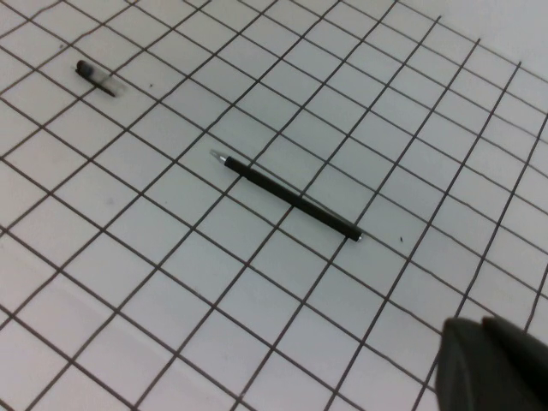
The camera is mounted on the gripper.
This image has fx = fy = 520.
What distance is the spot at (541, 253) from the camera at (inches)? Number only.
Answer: 17.4
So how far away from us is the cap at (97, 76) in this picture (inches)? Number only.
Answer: 17.8
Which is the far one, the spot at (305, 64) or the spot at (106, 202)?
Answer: spot at (305, 64)
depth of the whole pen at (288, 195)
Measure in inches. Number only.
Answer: 16.6
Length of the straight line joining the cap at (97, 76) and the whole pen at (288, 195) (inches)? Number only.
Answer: 7.8
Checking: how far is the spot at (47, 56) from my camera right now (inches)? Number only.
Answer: 17.9
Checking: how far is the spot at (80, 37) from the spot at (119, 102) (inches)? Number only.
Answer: 3.3
